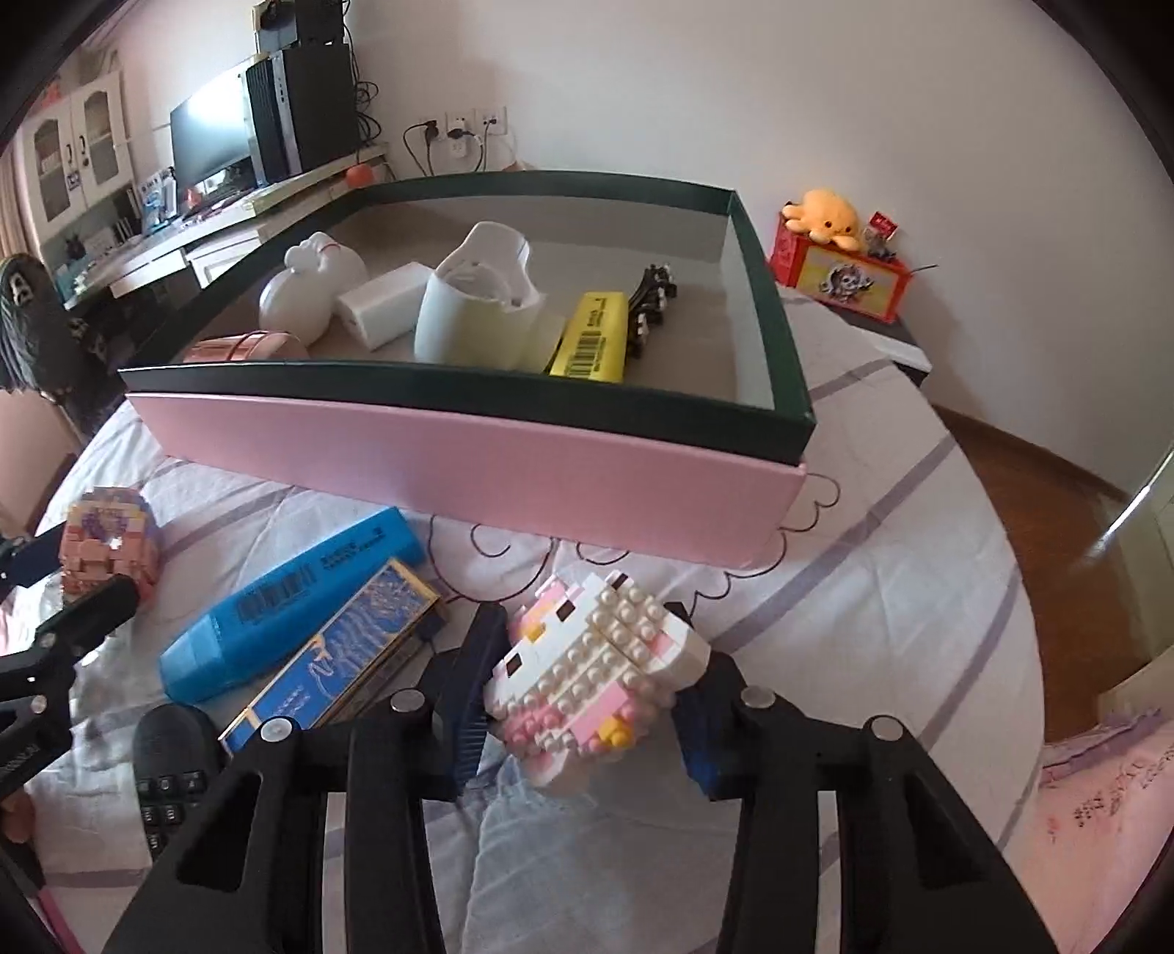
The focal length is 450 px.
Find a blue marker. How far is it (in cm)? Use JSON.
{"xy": [293, 601], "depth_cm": 11.2}
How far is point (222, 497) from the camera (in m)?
0.149
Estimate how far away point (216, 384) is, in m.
0.117
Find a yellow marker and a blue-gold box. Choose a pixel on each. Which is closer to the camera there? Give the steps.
Yellow marker: pixel (591, 338), depth: about 16.3 cm
Blue-gold box: pixel (338, 660), depth: about 10.2 cm
Comparison: 10.2 < 16.3
Closer to the camera: blue-gold box
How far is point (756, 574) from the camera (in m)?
0.130
